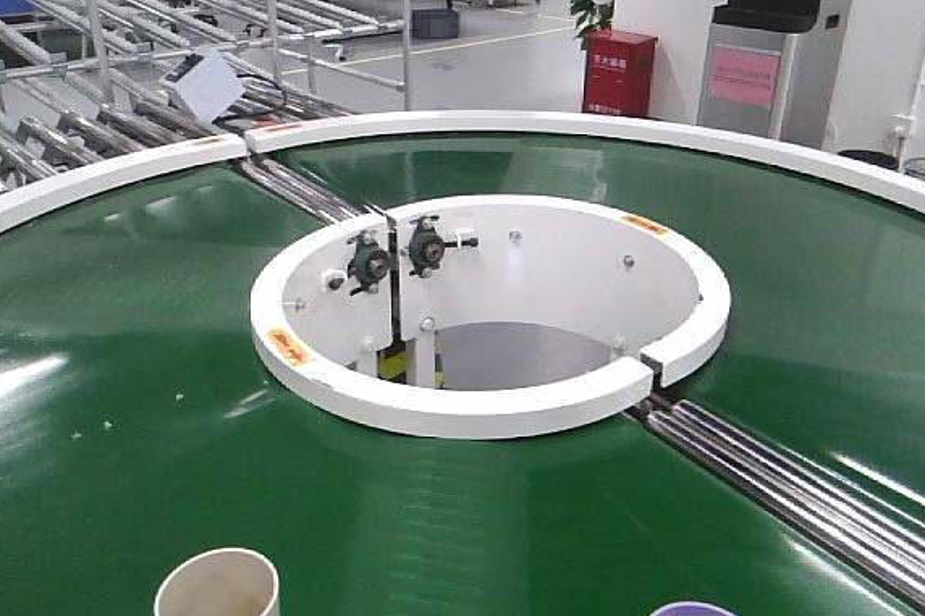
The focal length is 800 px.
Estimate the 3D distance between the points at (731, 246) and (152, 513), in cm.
94.8
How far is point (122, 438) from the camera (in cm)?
84.3
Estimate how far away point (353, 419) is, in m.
0.84
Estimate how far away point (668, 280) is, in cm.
118.0
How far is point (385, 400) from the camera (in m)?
0.83
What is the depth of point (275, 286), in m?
1.05
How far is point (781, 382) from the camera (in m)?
0.94
